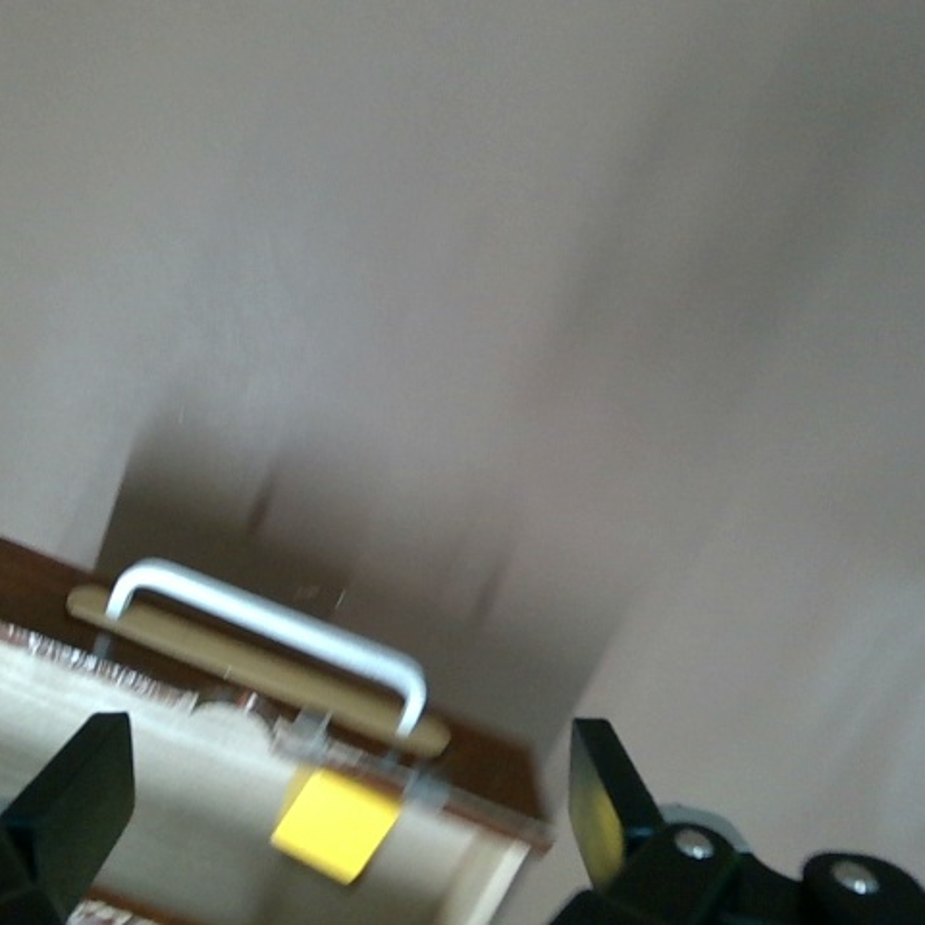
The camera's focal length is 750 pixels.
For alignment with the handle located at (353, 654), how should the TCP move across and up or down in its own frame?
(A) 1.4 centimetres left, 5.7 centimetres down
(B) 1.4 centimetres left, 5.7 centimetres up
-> A
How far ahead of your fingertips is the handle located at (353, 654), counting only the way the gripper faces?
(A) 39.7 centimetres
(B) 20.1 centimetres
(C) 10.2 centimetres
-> B
